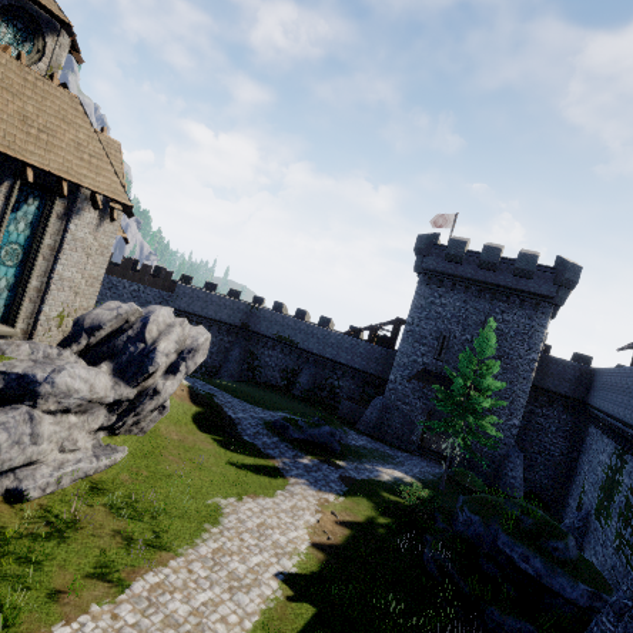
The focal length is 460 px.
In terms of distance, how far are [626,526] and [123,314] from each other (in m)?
21.5

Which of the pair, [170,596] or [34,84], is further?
[34,84]

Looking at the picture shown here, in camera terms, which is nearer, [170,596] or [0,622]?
[0,622]

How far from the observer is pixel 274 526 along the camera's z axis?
1776 centimetres

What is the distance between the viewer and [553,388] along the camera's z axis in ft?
118

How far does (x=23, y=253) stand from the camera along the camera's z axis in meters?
14.4

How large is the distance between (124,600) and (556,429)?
33.5 m

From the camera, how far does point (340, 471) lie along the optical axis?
26.1m

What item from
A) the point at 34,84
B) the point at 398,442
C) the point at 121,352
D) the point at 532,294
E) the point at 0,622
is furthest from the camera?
the point at 398,442

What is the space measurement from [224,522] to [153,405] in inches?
207

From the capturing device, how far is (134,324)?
18203 millimetres

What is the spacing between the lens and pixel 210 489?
1874cm

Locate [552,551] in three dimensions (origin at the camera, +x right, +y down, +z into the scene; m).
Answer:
(8.26, 8.22, 17.37)

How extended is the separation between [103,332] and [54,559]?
807 cm

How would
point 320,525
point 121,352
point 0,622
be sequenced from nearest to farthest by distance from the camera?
1. point 0,622
2. point 121,352
3. point 320,525

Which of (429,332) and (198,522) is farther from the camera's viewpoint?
(429,332)

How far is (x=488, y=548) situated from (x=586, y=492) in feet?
45.4

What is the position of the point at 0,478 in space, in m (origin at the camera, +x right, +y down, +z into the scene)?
(-8.84, 4.49, 12.54)

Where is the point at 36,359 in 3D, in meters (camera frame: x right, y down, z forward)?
(-9.07, 1.39, 14.30)

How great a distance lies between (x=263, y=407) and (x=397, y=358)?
38.9 ft

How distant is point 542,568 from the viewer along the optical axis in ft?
55.0

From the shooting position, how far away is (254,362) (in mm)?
47776

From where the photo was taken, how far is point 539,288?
1355 inches
